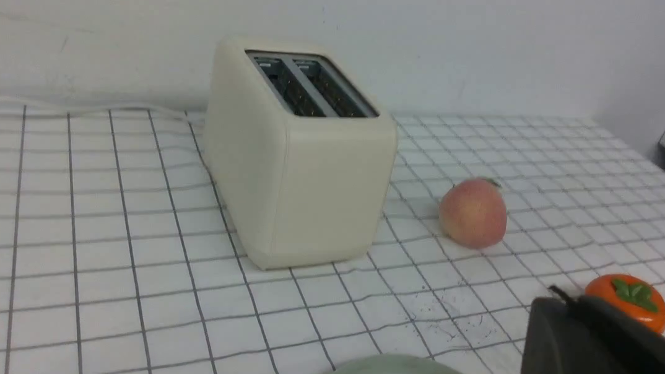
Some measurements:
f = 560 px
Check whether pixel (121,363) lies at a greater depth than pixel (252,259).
no

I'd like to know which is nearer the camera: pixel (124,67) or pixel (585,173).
pixel (124,67)

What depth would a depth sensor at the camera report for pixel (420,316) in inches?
22 inches

